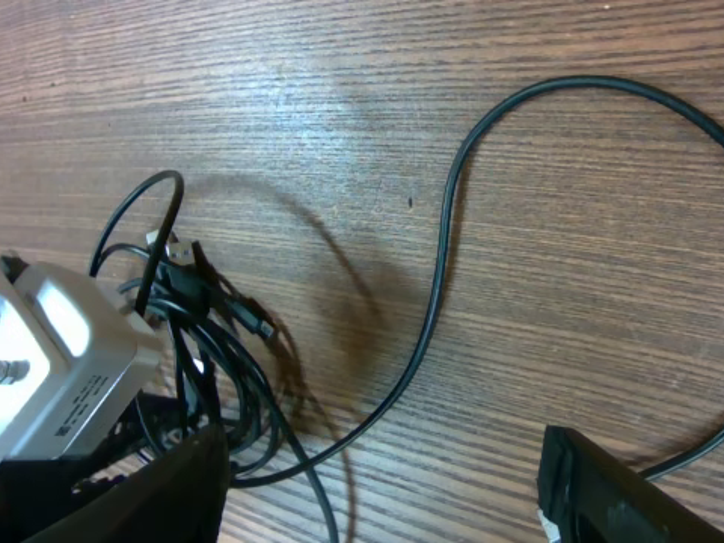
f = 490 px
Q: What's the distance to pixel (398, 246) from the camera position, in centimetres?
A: approximately 19 centimetres
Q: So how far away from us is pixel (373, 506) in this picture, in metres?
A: approximately 0.21 metres
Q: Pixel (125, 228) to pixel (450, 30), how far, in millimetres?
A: approximately 197 millimetres
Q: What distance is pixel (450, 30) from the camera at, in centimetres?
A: approximately 17 centimetres
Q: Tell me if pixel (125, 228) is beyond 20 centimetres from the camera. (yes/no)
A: yes
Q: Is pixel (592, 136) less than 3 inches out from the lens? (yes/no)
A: no
